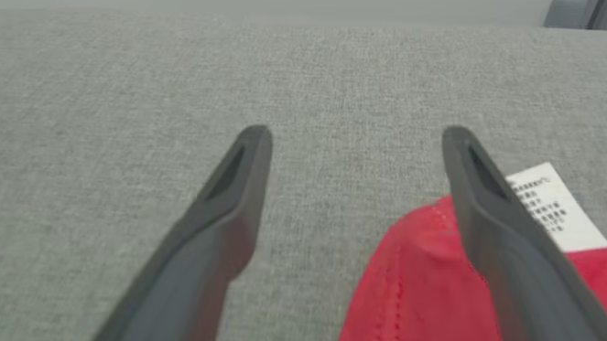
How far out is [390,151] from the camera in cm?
17.0

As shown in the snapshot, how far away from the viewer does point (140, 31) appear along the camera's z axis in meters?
0.249

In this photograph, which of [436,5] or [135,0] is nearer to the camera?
[436,5]

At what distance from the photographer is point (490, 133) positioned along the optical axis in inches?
6.72

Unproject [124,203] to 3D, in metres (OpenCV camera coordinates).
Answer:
(-0.060, 0.010, 0.165)

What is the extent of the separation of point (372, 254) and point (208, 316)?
0.076m

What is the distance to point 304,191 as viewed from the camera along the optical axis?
0.528 feet

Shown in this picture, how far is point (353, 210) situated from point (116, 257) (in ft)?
0.245

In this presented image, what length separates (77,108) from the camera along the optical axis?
0.203m

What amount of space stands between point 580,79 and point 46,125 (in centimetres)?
23.5

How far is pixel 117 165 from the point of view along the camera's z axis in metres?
0.178

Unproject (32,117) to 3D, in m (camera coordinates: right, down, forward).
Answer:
(-0.113, -0.023, 0.201)

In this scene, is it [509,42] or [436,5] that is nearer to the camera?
[509,42]

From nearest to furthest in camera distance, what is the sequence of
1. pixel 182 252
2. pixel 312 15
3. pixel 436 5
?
pixel 182 252
pixel 436 5
pixel 312 15

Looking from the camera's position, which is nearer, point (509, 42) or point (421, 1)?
point (509, 42)

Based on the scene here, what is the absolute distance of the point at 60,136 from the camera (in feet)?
0.628

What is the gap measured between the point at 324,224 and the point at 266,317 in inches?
1.33

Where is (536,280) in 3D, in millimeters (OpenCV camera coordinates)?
(35, 17, 65)

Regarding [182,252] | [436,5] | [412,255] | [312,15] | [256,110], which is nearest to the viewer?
[182,252]

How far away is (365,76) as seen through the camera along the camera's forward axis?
0.671 ft

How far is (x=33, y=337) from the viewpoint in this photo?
0.137 meters

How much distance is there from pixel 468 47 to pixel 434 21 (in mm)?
329

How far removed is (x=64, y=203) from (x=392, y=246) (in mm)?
113
